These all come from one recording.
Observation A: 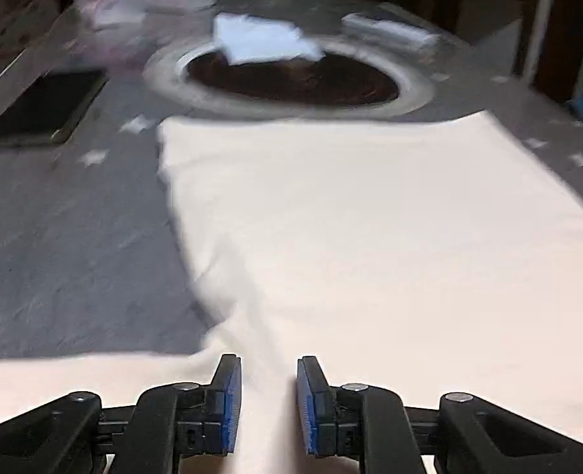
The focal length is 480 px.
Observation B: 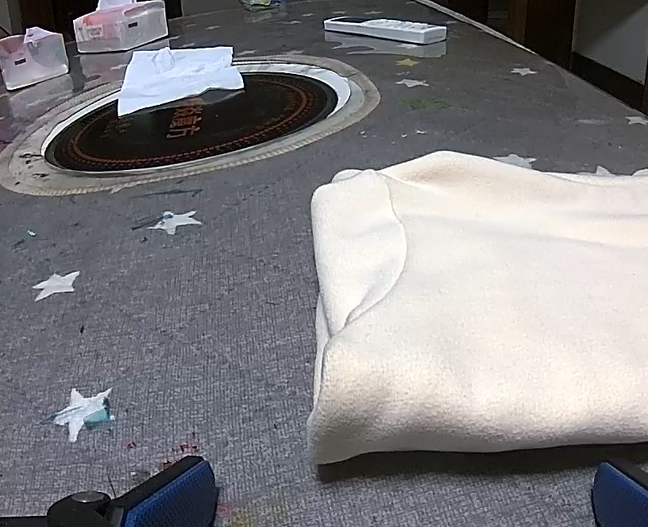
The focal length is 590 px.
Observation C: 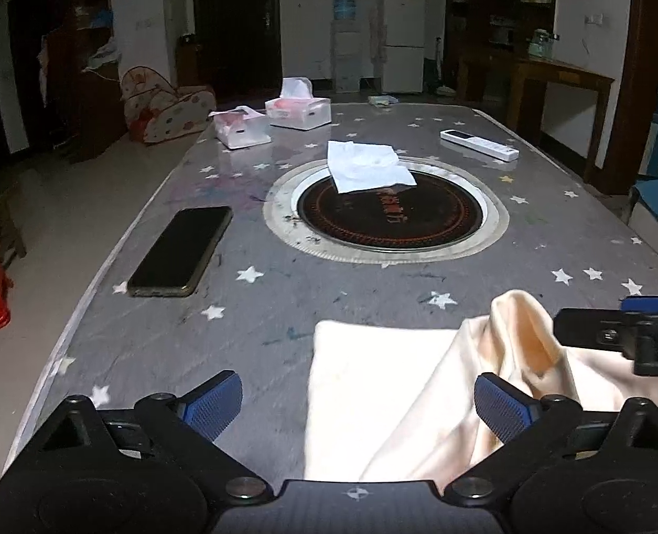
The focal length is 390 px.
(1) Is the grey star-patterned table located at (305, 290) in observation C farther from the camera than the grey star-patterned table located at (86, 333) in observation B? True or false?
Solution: True
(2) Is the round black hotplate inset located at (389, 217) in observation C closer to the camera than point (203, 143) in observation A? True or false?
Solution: False
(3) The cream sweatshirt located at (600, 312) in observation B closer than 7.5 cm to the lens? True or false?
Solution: False
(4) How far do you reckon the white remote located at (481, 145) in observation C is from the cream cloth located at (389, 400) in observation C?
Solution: 55.4 cm
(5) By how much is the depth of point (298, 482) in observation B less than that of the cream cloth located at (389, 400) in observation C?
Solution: 8.9 cm
